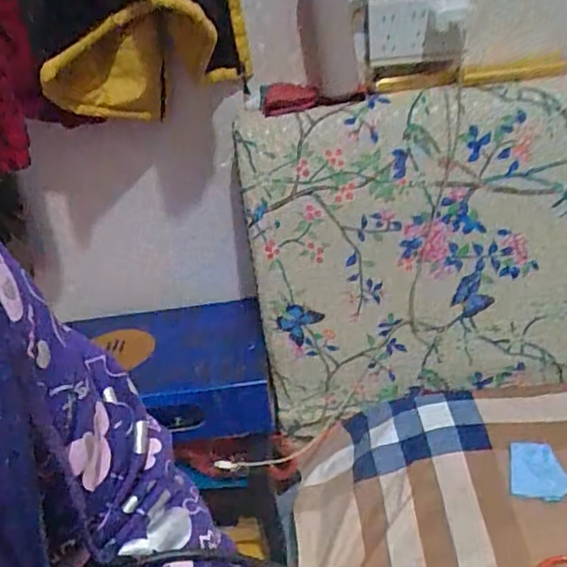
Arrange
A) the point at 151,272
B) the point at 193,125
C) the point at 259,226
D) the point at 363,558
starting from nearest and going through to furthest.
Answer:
the point at 363,558, the point at 259,226, the point at 193,125, the point at 151,272

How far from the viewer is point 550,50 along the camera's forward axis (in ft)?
2.537

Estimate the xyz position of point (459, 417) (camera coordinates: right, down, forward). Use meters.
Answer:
(0.265, 0.201, 0.893)

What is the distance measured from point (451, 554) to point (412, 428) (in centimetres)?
19.6

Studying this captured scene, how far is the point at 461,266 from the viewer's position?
85.6cm

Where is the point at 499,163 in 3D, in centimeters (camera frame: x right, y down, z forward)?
(29.5, -16.4, 79.9)

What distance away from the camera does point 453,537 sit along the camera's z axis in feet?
2.531

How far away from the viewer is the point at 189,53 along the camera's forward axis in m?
0.859

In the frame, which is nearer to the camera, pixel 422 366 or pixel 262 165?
pixel 262 165

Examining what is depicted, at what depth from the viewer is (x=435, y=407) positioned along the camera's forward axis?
920 millimetres

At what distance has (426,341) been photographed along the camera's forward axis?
915mm

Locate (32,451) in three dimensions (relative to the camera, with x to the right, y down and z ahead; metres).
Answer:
(-0.092, 0.061, 0.214)

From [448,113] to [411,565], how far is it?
59.2 centimetres

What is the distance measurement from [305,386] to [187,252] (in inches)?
13.56

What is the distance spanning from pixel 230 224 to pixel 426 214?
0.333 metres

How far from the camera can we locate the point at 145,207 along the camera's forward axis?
3.650 feet

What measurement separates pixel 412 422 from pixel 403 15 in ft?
1.933

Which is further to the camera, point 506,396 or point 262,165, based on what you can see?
point 506,396

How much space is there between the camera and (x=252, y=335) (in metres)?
0.989

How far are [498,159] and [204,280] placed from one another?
0.578 metres

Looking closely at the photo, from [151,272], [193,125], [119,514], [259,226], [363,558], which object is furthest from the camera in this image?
[151,272]

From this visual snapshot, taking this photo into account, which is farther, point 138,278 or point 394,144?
point 138,278

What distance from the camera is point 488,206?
0.819 metres
